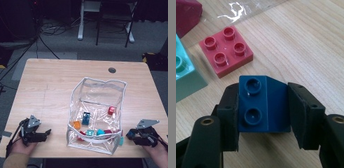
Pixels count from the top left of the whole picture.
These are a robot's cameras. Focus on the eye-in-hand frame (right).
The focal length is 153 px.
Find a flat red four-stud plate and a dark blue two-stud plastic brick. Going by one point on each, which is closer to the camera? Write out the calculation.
Flat red four-stud plate: pixel (226, 50), depth ~ 11.4 cm
Dark blue two-stud plastic brick: pixel (263, 106), depth ~ 7.9 cm
Compare the depths: 7.9 < 11.4
Closer: dark blue two-stud plastic brick
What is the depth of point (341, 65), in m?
0.12
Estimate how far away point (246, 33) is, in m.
0.13
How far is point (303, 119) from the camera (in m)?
0.07
